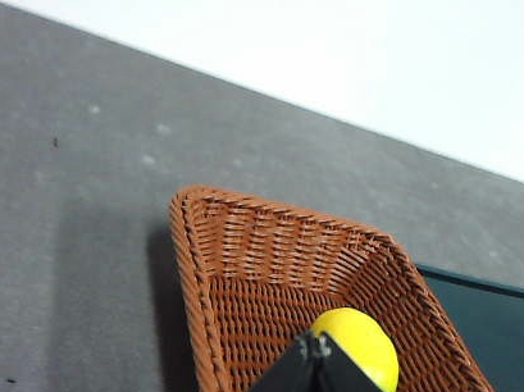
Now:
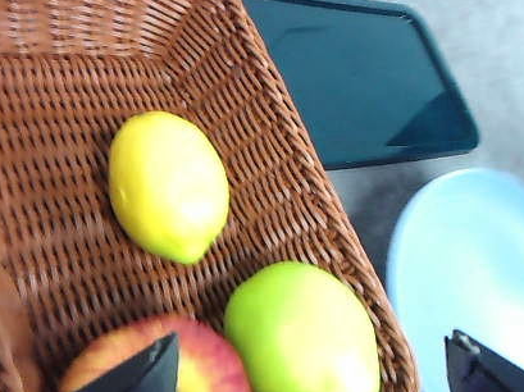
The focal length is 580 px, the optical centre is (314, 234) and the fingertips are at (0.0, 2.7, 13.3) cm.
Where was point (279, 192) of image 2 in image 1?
[440, 390]
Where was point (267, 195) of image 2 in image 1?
out of view
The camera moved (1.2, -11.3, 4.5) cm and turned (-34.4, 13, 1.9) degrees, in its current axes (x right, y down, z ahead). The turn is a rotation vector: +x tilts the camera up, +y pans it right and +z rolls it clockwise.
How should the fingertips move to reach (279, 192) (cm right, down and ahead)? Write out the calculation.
Match in image 1: (440, 390)
Lens distortion: small
Without the rotation = (440, 390) rotated by (34.4, -13, -1.9) degrees = (303, 27)
Parallax in y = 27 - 192 = -165 px
Pixels from centre = 27 - 234 = -207 px
Depth = (focal length * move down - pixels from centre * move ahead) / parallax = (580 * (-11.3) - (-207) * 4.5) / (-165) = (-6554 - (-931.5)) / (-165) = -5622.5 / (-165) = 34.1 cm
Right of the camera = (x - centre x) * depth / focal length = (279 - 314) * 34.1 / 580 = -2.1 cm
Down from the camera = (y - centre y) * depth / focal length = (192 - 234) * 34.1 / 580 = -2.5 cm
Offset = (right, down, depth) - fingertips = (-2.1, -2.5, 34.1) - (0.0, 2.7, 13.3) = (-2.1, -5.2, 20.8) cm
Between the fingers? no
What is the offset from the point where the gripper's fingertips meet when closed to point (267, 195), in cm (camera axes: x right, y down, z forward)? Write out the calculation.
Match in image 1: out of view, so can't triangulate
Depth ~ 34.1 cm
Right of the camera = (x - centre x) * depth / focal length = (267 - 314) * 34.1 / 580 = -2.8 cm
Down from the camera = (y - centre y) * depth / focal length = (195 - 234) * 34.1 / 580 = -2.3 cm
Offset = (right, down, depth) - fingertips = (-2.8, -2.3, 34.1) - (0.0, 2.7, 13.3) = (-2.8, -5.0, 20.8) cm
Between the fingers? no
